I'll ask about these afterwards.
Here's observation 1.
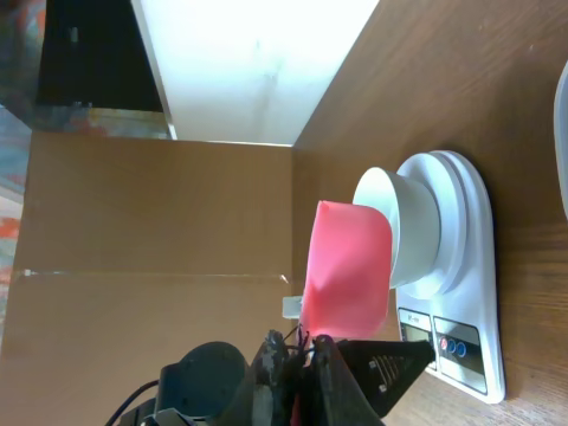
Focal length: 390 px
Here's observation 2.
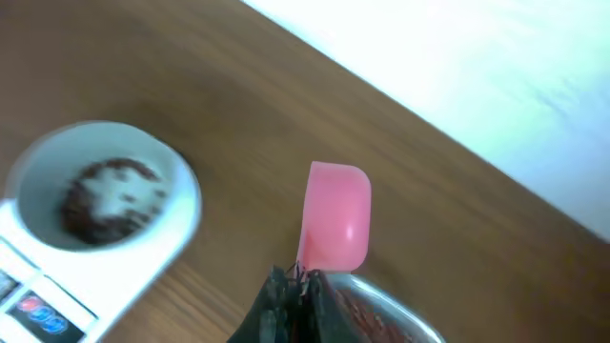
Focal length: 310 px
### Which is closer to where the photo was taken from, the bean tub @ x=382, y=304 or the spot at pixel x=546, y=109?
bean tub @ x=382, y=304

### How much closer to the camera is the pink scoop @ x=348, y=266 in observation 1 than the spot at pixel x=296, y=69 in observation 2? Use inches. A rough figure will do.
15

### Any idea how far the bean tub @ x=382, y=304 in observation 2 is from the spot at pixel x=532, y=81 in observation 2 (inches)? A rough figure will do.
13

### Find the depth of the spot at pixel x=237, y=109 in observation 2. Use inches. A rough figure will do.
17

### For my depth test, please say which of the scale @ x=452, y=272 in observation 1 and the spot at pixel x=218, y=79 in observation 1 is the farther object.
spot at pixel x=218, y=79 in observation 1

